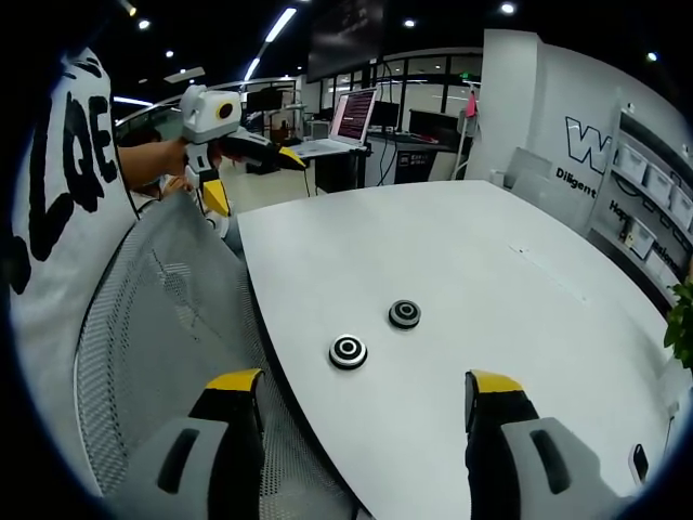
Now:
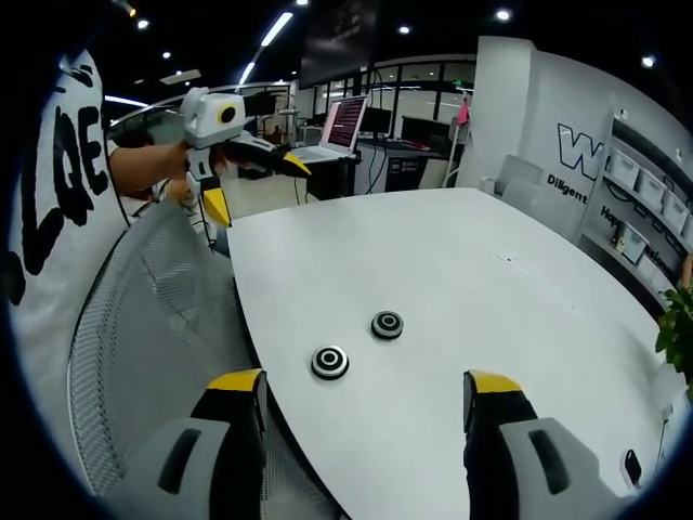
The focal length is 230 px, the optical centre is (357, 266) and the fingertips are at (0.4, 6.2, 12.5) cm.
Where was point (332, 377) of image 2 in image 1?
[350, 367]
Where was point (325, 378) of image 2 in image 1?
[343, 368]
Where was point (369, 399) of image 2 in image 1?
[387, 389]
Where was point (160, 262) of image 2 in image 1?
[169, 254]
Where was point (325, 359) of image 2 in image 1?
[343, 348]
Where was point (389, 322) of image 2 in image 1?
[406, 311]
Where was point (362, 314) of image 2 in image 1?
[377, 304]
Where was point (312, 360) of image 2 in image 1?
[330, 349]
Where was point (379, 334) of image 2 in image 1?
[397, 323]
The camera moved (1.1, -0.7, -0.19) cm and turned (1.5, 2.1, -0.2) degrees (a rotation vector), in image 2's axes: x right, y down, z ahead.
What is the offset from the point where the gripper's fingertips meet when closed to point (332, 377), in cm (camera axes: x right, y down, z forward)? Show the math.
Match in image 1: (350, 367)
Lens distortion: small
With the camera's turn undone = (350, 367) rotated by (-1.5, -2.1, 0.2) degrees = (341, 374)
Disparity in x = 341 − 332 = 9 px, too small to triangulate
Depth ≈ 24.2 cm
Right of the camera ≈ -2.8 cm
Down from the camera ≈ 12.9 cm
From the fingertips = (right, down, depth) − fingertips = (-2.8, 12.9, 24.2) − (0.4, 6.2, 12.5) = (-3.2, 6.7, 11.7) cm
Between the fingers? no
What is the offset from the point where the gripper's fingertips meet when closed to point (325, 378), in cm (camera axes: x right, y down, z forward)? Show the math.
Match in image 1: (343, 368)
Lens distortion: small
With the camera's turn undone = (343, 368) rotated by (-1.5, -2.1, 0.2) degrees = (334, 376)
Disparity in x = 334 − 325 = 9 px, too small to triangulate
Depth ≈ 24.3 cm
Right of the camera ≈ -3.7 cm
Down from the camera ≈ 13.1 cm
From the fingertips = (right, down, depth) − fingertips = (-3.7, 13.1, 24.3) − (0.4, 6.2, 12.5) = (-4.1, 6.9, 11.8) cm
Between the fingers? no
